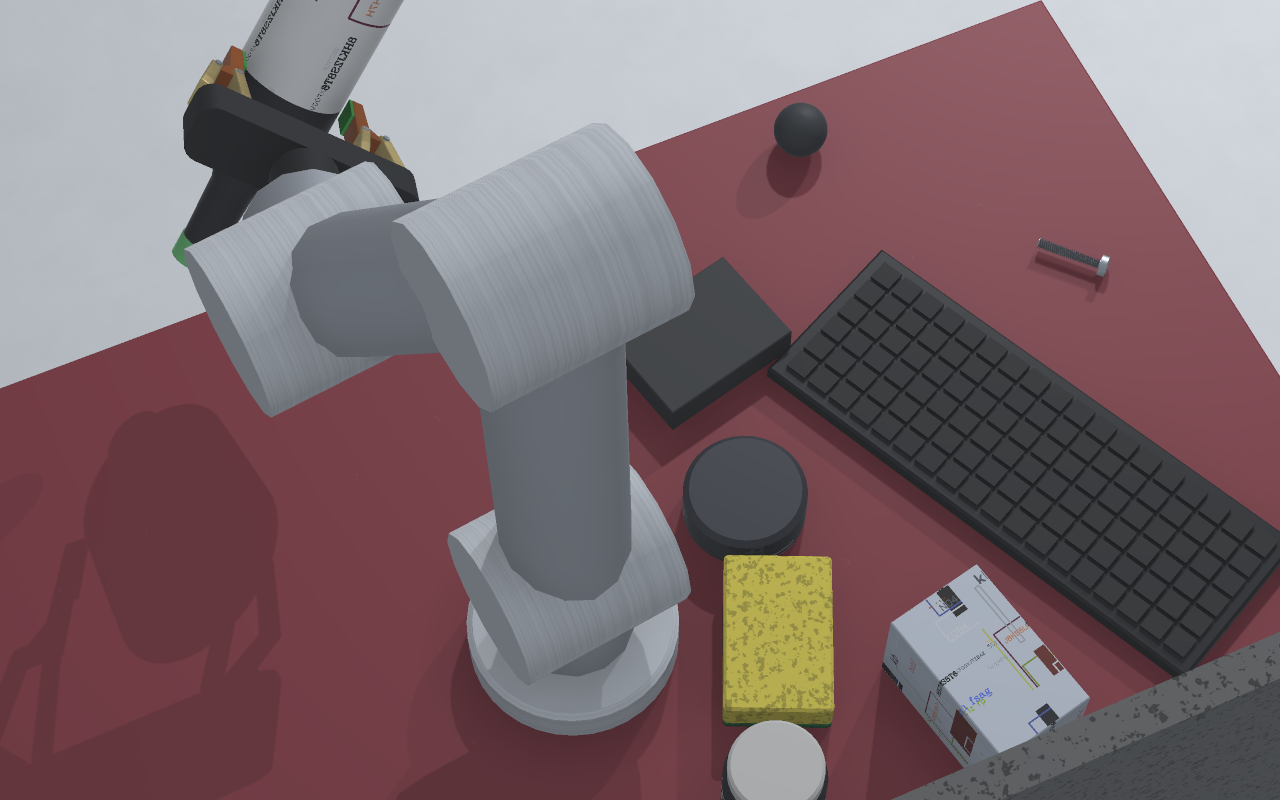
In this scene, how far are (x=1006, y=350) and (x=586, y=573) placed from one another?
1.378ft

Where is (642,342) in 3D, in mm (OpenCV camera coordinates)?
(2, -40, 1796)

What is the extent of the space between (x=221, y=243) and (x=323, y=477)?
378 mm

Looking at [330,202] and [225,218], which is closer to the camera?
[330,202]

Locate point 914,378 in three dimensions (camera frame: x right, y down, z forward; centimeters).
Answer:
(19.3, -1.5, 179.6)

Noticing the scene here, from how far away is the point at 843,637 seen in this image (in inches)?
67.71

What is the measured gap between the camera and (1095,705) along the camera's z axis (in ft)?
5.564

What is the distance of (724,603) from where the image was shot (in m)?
1.700

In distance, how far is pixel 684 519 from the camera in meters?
1.753

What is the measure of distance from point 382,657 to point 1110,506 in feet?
1.657

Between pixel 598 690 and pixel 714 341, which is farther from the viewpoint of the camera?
pixel 714 341

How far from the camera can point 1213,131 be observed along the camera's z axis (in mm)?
2888

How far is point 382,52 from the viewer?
294.6cm

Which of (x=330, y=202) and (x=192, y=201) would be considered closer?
(x=330, y=202)

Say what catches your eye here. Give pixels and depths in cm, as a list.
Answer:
- box (979, 670): 162.6 cm
- bolt (1076, 256): 184.6 cm

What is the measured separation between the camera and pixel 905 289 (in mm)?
1826

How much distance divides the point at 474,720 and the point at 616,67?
137.8 centimetres

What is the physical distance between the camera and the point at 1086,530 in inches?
68.38
